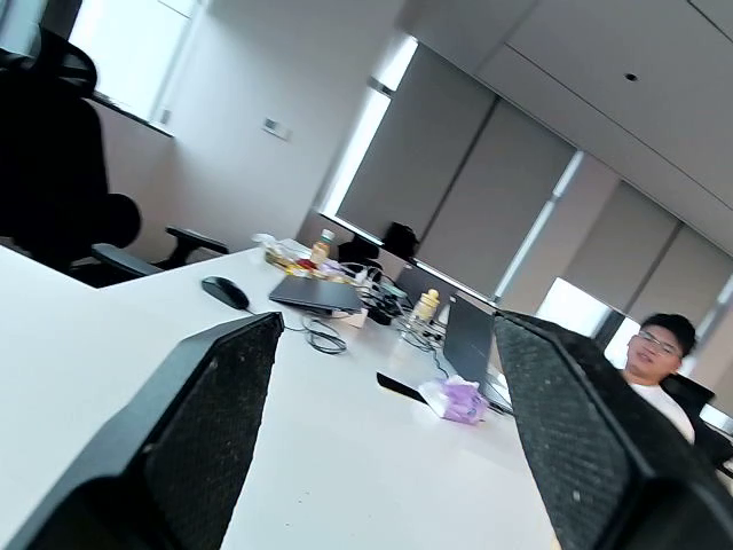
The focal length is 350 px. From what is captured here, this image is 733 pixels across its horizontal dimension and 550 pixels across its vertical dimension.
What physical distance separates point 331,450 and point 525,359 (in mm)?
402

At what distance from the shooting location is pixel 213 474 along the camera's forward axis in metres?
0.07

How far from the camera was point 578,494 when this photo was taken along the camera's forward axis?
2.37 inches

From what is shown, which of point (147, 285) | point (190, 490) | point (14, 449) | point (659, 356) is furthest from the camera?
point (659, 356)

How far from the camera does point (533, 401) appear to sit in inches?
3.00

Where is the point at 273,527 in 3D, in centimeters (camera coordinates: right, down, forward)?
(-9.0, 19.4, 29.4)

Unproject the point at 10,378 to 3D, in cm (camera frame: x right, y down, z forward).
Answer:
(-31.3, 6.9, 29.1)

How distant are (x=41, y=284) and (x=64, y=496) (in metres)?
0.55

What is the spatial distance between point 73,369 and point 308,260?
3.204 ft

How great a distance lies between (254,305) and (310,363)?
0.737ft

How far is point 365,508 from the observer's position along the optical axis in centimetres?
37.1

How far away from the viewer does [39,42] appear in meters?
0.88

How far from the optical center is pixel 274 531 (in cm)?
29.1

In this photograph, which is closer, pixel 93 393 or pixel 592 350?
pixel 592 350

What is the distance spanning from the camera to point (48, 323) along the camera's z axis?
377mm

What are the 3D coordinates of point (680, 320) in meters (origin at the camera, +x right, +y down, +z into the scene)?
(1.050, 0.078, 1.211)

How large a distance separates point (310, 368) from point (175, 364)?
0.57 metres

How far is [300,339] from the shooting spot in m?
0.71

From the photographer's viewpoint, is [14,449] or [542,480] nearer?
[542,480]

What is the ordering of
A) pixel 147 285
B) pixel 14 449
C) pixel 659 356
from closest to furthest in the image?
pixel 14 449
pixel 147 285
pixel 659 356

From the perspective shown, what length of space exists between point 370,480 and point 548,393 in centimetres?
40.1

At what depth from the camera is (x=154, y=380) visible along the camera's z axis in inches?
2.38

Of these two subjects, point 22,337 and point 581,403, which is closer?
point 581,403
